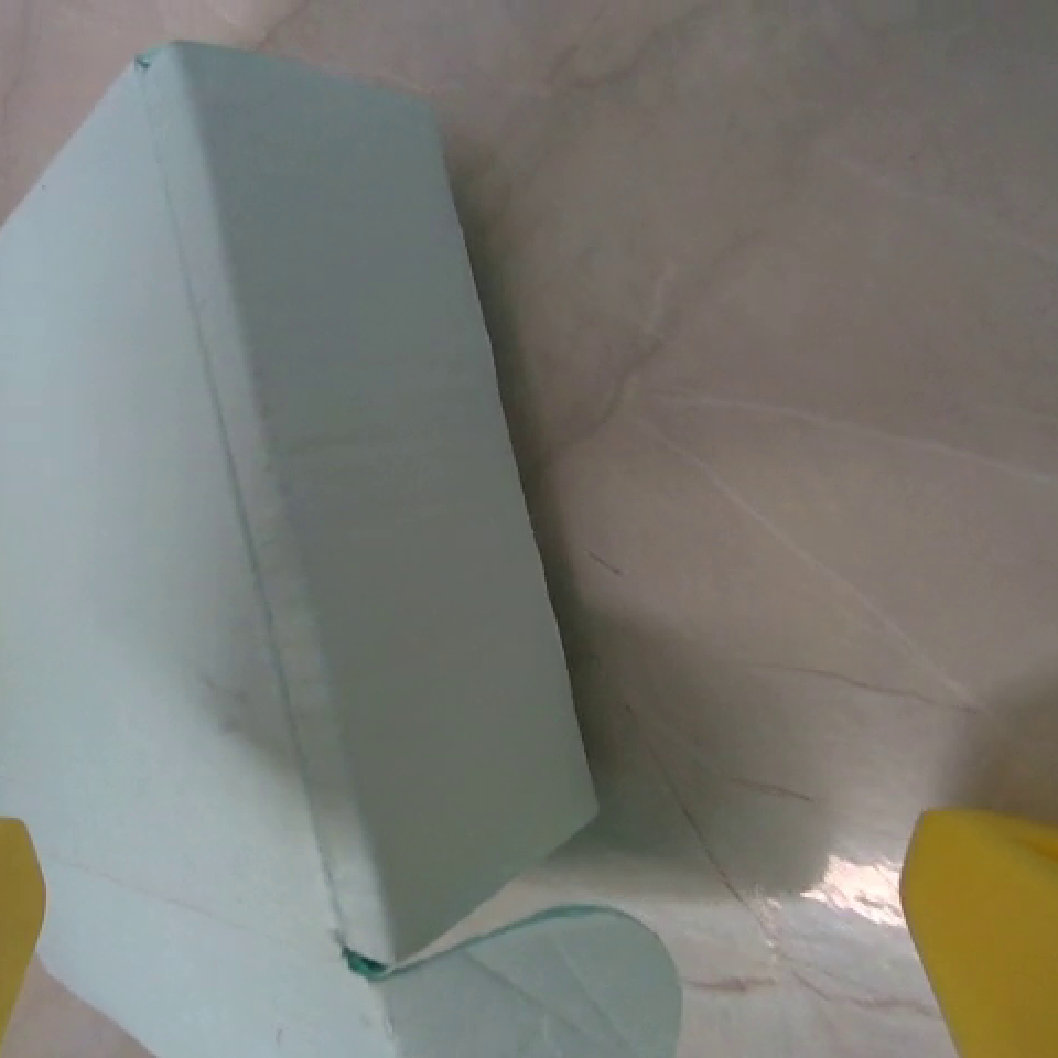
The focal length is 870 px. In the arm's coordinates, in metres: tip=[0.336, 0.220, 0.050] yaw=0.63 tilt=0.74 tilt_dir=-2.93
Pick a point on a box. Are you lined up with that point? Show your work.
Box: pixel (203, 554)
Going straight down, the gripper lands at: (649, 739)
Error right in the picture ≈ -0.033 m
Error up in the picture ≈ 0.031 m
Picture right, in the arm's axes = (cos(yaw), sin(yaw)) = (cos(0.63), sin(0.63)) = (0.808, 0.589)
Picture up, in the arm's axes = (-sin(yaw), cos(yaw)) = (-0.589, 0.808)
Move = error right · picture right + error up · picture up = -0.033 · (0.808, 0.589) + 0.031 · (-0.589, 0.808) = (-0.045, 0.006) m
Goal = tip + move = (0.336, 0.220) + (-0.045, 0.006) = (0.291, 0.226) m
Distance to move = √((-0.045)² + 0.006²) = 0.045 m
Lined up (within 0.02 m)? 0.045 ≥ 0.02, so no
